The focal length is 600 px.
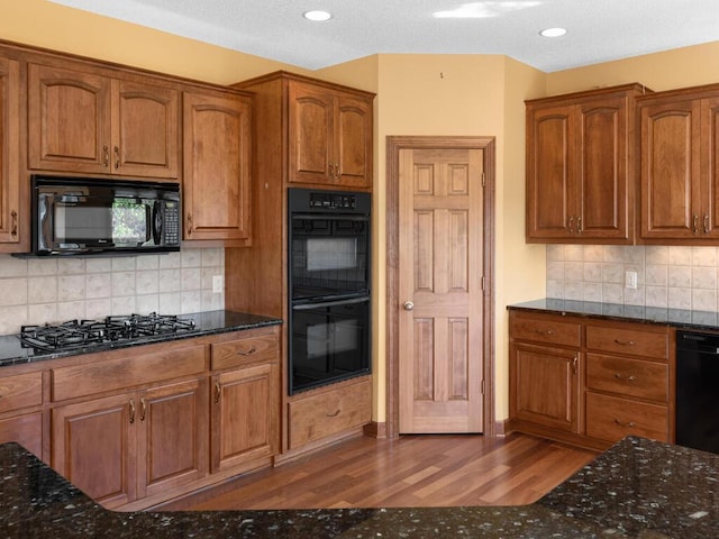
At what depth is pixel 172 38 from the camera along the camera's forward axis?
3732 mm

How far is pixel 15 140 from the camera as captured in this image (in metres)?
2.80

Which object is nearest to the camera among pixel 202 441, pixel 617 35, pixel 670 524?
pixel 670 524

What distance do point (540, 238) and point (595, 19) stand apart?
1496 mm

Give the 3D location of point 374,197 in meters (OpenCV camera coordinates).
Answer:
(0.11, -0.51, 4.21)

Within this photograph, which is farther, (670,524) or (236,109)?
(236,109)

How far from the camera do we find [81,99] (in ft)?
9.89

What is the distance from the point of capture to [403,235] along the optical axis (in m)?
4.19

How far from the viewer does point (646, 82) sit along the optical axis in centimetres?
419

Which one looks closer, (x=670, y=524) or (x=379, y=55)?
(x=670, y=524)

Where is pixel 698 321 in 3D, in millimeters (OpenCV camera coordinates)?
(2017, 311, 3564)

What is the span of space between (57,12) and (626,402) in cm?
403

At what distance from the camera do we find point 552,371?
4.12 meters

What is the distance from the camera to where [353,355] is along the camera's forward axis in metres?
4.12

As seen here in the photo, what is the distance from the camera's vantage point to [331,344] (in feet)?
13.0

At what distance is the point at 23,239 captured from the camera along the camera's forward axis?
2.86 m

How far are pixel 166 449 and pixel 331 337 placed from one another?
128 centimetres

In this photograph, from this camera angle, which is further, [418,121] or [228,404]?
[418,121]

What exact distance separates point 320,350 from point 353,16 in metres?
2.08

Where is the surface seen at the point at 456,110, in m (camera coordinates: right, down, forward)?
(0.68, -1.11, 4.19)

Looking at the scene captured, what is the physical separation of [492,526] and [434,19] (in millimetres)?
3272

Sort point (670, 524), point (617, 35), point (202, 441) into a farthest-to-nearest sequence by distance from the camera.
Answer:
point (617, 35)
point (202, 441)
point (670, 524)

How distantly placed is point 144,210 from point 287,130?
0.99 metres
